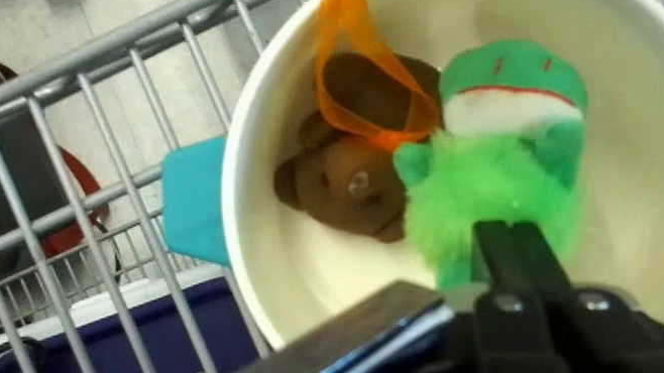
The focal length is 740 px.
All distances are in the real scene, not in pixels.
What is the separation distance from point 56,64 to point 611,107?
176 mm

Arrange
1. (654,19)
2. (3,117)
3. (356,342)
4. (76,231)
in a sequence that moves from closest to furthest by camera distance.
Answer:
1. (356,342)
2. (654,19)
3. (3,117)
4. (76,231)

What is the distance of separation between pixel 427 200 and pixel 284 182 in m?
0.037

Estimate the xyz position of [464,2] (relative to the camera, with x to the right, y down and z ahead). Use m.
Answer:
(0.031, -0.043, 0.173)

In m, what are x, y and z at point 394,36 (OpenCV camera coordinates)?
(0.015, -0.036, 0.179)

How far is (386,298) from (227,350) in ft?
1.802

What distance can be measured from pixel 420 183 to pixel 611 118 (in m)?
0.051

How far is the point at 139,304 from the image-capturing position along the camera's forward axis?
26.44 inches

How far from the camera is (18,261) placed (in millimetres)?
942

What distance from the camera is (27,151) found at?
0.923 m

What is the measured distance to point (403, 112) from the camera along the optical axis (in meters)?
0.184

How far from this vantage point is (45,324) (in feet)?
2.291

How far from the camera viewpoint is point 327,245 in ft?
0.627

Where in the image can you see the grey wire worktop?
(162, 27)

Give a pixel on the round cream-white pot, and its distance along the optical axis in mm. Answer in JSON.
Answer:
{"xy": [642, 126], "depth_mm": 175}

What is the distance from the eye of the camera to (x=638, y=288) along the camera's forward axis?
0.561 ft

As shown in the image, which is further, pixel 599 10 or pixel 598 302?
pixel 599 10

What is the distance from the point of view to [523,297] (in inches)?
5.15

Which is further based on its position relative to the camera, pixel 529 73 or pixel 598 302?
pixel 529 73
